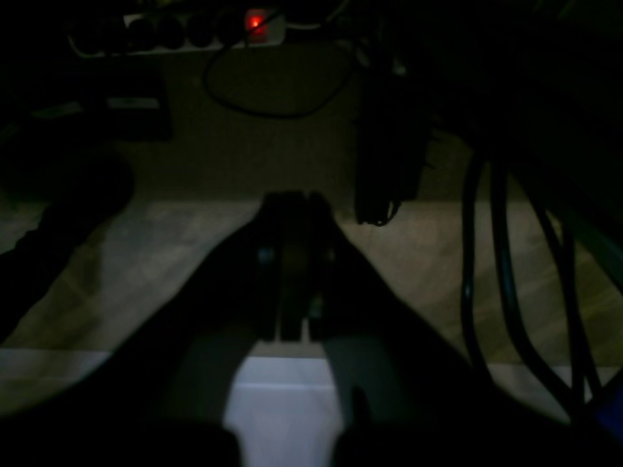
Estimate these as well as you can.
Between the spot at pixel <117, 307> and the spot at pixel <214, 207>, which is nearer the lens?
the spot at pixel <214, 207>
Out of the power strip at pixel <188, 29> and the spot at pixel <616, 307>, which one is the farther away?
the spot at pixel <616, 307>
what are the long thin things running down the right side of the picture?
dark cables
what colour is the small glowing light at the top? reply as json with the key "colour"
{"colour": "red"}
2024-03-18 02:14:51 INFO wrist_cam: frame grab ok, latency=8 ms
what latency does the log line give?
8 ms
The spot at pixel <446, 233>: how much farther than the spot at pixel <305, 103>?
approx. 0.195 metres
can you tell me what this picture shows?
a very dim view of a floor area with dark cables, some shadowy objects and the blurry dark shape of a gripper in the foreground.
